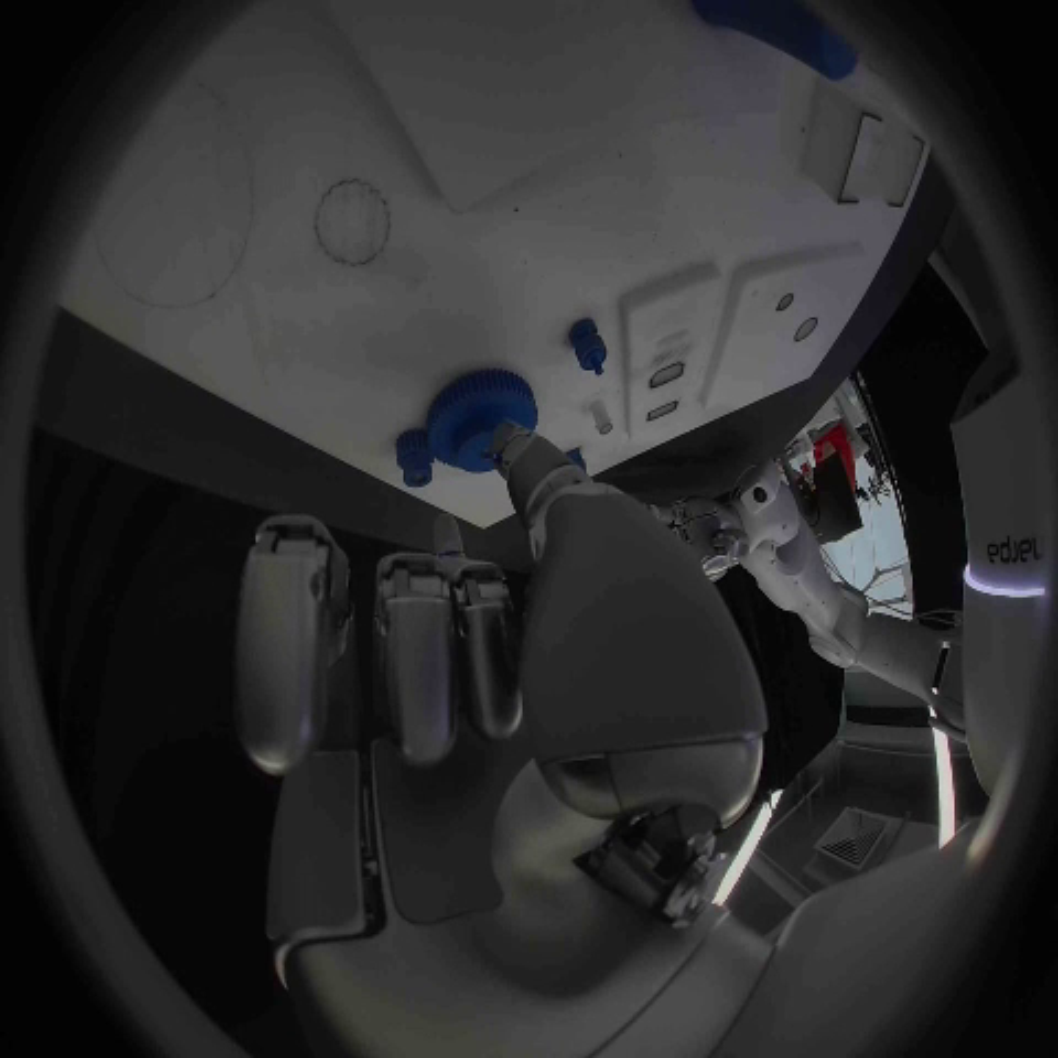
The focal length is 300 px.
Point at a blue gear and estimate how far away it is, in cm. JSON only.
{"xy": [463, 417], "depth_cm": 13.6}
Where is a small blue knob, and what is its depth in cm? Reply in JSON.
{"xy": [413, 450], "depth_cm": 14.7}
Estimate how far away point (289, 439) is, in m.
0.122
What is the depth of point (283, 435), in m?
0.118
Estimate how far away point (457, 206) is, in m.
0.069
